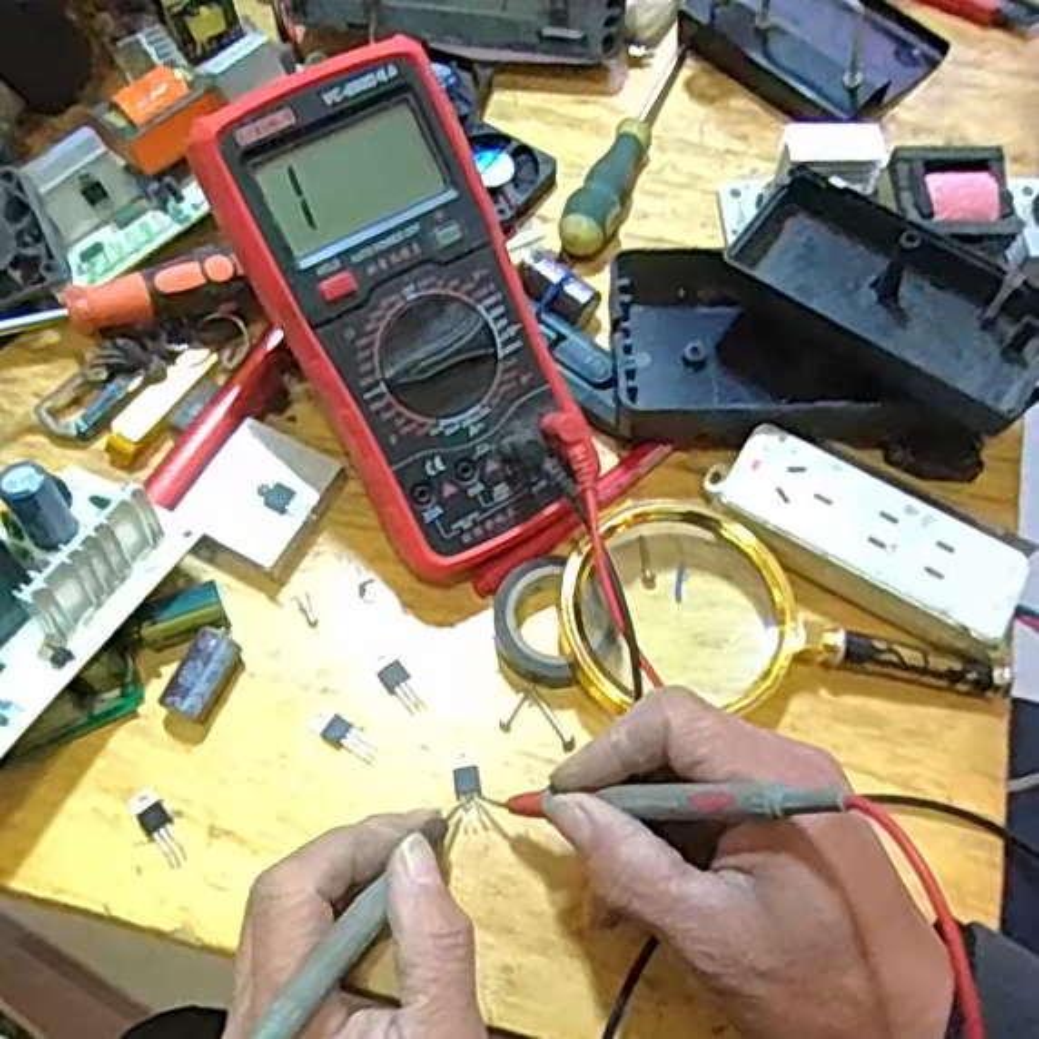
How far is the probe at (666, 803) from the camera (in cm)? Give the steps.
Opposite edges: (487, 801), (844, 801)
Actual size across the view ≈ 11.3 cm
Apparent size = 844 − 487 = 357 px
Focal length ≈ 1030 px
Distance from the camera = focal length × actual size ÷ apparent size = 1030 × 11.3 ÷ 357 = 32.6 cm
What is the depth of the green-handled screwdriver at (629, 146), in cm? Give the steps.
Opposite edges: (685, 46), (569, 259)
Actual size across the view ≈ 12.0 cm
Apparent size = √((685 − 569)² + (259 − 46)²) = 243 px
Distance from the camera = focal length × actual size ÷ apparent size = 1030 × 12.0 ÷ 243 = 50.9 cm
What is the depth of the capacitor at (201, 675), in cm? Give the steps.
Opposite edges: (228, 631), (175, 717)
Actual size across the view ≈ 3.8 cm
Apparent size = √((228 − 175)² + (717 − 631)²) = 101 px
Distance from the camera = focal length × actual size ÷ apparent size = 1030 × 3.8 ÷ 101 = 38.8 cm
